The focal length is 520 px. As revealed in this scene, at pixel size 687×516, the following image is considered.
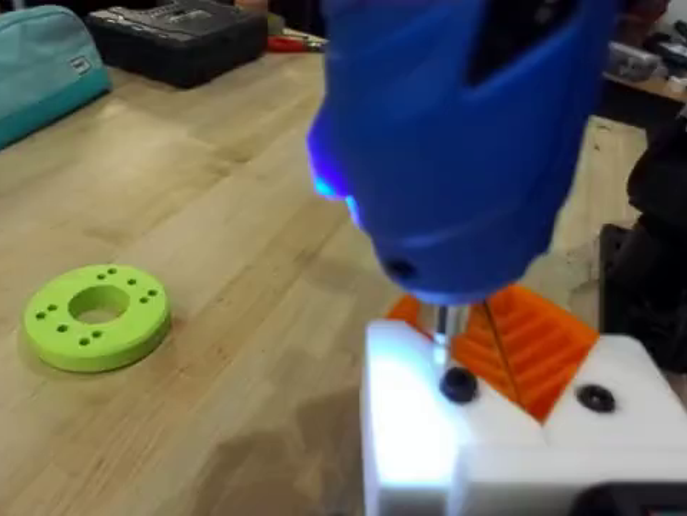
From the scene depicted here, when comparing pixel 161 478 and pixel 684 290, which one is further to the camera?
pixel 684 290

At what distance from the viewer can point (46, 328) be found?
326mm

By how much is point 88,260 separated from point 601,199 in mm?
572

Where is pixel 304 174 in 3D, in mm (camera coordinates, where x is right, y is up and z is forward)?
(-43, 92, 573)

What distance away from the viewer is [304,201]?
1.741 feet

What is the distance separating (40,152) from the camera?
0.525 meters

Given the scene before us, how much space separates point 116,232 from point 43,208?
0.240 ft

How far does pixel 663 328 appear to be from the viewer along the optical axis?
43.4cm

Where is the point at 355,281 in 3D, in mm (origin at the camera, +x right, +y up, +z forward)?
(10, -20, 441)

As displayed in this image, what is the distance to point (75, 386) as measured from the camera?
12.57 inches

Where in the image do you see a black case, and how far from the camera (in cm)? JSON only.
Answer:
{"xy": [176, 35], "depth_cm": 69.2}

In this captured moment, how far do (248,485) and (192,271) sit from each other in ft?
0.616

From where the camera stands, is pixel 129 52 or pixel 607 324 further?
pixel 129 52

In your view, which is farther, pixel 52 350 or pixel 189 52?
pixel 189 52

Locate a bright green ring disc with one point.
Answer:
(98, 311)

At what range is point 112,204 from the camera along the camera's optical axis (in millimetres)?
475

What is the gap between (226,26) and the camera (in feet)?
2.477

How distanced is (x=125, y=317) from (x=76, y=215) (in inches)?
6.30

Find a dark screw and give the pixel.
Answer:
(458, 386)

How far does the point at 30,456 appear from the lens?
280 millimetres

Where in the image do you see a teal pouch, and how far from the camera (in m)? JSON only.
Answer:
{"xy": [6, 72], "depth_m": 0.521}
